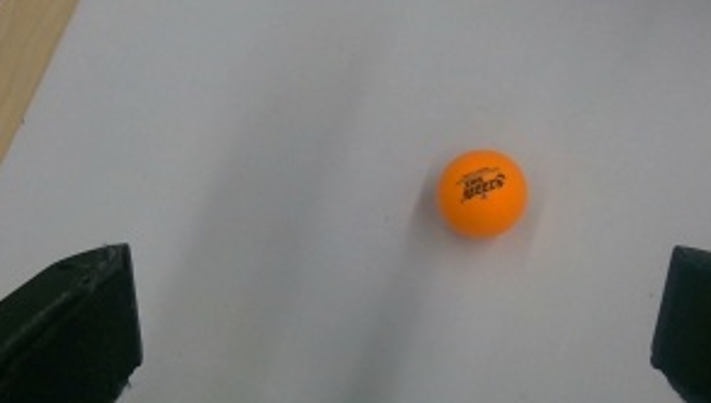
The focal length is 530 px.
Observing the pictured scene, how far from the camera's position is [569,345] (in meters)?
0.238

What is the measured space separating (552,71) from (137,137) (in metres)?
0.237

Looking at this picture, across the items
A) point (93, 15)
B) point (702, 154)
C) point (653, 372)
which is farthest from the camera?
point (93, 15)

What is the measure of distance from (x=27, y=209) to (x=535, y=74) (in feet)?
0.996

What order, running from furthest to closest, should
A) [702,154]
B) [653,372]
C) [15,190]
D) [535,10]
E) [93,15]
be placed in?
[93,15], [15,190], [535,10], [702,154], [653,372]

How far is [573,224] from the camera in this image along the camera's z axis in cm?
25.3

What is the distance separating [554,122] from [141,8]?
0.858 feet

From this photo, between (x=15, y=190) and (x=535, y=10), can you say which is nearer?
(x=535, y=10)

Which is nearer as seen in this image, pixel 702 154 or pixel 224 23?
pixel 702 154

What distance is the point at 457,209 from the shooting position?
9.03 inches

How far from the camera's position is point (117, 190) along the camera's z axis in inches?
12.13

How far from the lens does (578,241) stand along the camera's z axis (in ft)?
0.821

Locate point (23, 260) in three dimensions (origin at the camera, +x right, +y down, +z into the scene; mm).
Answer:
(-198, 35, 308)

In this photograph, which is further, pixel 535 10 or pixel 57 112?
pixel 57 112

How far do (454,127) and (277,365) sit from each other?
15.2cm

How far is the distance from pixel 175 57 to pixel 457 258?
0.209 m

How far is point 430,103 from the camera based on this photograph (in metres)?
0.285

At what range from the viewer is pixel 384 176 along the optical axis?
278 mm

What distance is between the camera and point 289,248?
278 mm

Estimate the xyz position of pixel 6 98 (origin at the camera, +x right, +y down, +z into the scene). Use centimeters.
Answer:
(-23.9, -7.0, 35.9)

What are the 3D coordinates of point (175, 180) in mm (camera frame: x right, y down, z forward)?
(-103, -12, 302)

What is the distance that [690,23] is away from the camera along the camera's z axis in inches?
10.59

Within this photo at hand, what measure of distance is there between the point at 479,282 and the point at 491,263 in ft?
0.037
